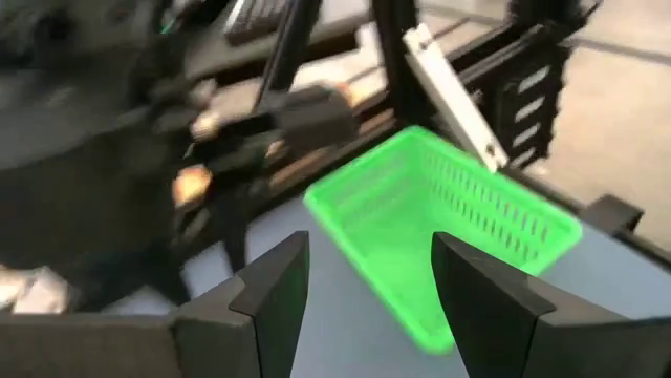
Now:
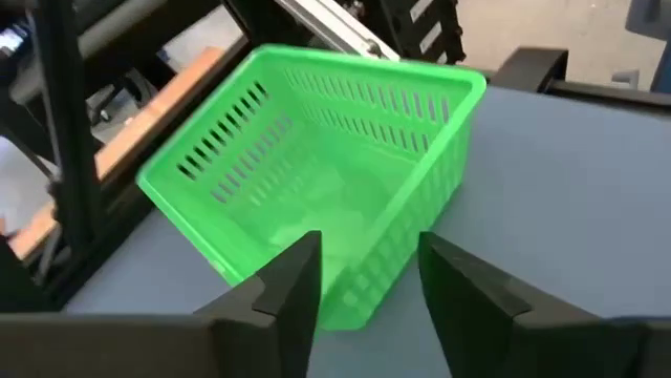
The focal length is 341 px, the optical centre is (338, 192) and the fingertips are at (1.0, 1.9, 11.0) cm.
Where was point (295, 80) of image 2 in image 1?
[428, 160]
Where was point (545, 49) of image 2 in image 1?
[627, 205]
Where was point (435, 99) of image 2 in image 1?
[539, 224]
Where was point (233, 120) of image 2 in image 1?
[377, 173]
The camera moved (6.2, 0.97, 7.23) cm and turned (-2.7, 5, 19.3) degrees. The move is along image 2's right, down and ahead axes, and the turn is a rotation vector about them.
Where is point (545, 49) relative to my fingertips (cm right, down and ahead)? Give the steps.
Match in image 1: (627, 205)
Lens distortion: small
Without the rotation = (627, 205) rotated by (2.7, -5, -19.3) degrees = (568, 103)
Shift in y = 103 − 49 = 54 px
Pixels from centre = 103 − 192 = -89 px
Depth = (focal length × move down − pixels from centre × move ahead) / shift = (341 × 0.97 − (-89) × 7.23) / 54 = (330.77 − (-643.47)) / 54 = 974.24 / 54 = 18.0 cm
Right of the camera ≈ 11.1 cm
Down from the camera ≈ -7.6 cm
Offset = (right, down, depth) − fingertips = (11.1, -7.6, 18.0) − (1.0, 1.9, 11.0) = (10.1, -9.5, 7.0) cm
Would closing now pinch that exact spot? no
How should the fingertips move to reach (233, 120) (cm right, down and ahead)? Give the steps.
Match in image 1: (377, 173)
Lens distortion: small
Without the rotation = (377, 173) rotated by (2.7, -5, -19.3) degrees = (337, 150)
Shift in x = 337 − 233 = 104 px
Pixels from centre = 337 − 338 = -1 px
Depth = (focal length × move right − pixels from centre × move ahead) / shift = (341 × 6.2 − (-1) × 7.23) / 104 = (2114.2 − (-7.23)) / 104 = 2121.43 / 104 = 20.4 cm
Right of the camera = (x − centre x) × depth / focal length = (233 − 338) × 20.4 / 341 = -6.3 cm
Down from the camera = (y − centre y) × depth / focal length = (120 − 192) × 20.4 / 341 = -4.3 cm
Offset = (right, down, depth) − fingertips = (-6.3, -4.3, 20.4) − (1.0, 1.9, 11.0) = (-7.3, -6.2, 9.4) cm
Would closing now pinch that exact spot? no
